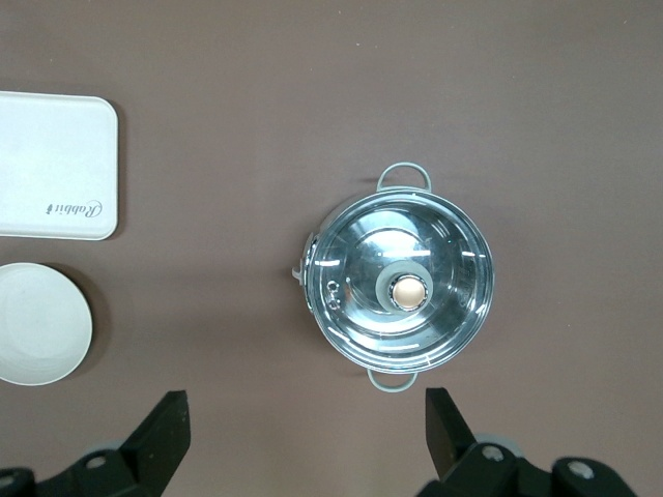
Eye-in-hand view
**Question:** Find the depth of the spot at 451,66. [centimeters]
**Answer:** 62.1cm

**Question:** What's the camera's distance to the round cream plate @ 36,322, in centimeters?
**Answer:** 64.5cm

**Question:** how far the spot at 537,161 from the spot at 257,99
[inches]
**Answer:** 17.8in

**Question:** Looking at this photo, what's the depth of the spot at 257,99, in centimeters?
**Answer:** 62.2cm

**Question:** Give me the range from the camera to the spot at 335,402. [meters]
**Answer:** 0.668m

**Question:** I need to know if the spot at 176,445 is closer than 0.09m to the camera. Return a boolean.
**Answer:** false

